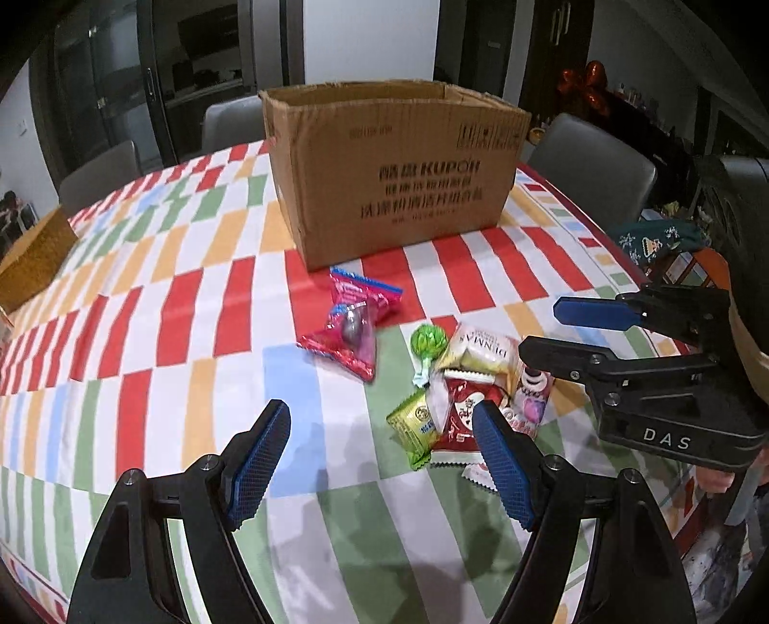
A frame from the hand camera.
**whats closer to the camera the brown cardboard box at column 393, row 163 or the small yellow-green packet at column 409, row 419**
The small yellow-green packet is closer to the camera.

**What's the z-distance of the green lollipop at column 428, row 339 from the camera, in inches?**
It's about 7.9 inches away.

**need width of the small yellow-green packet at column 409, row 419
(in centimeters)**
2.3 centimeters or so.

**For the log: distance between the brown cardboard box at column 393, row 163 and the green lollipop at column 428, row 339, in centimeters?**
That's roughly 13.8 centimeters.

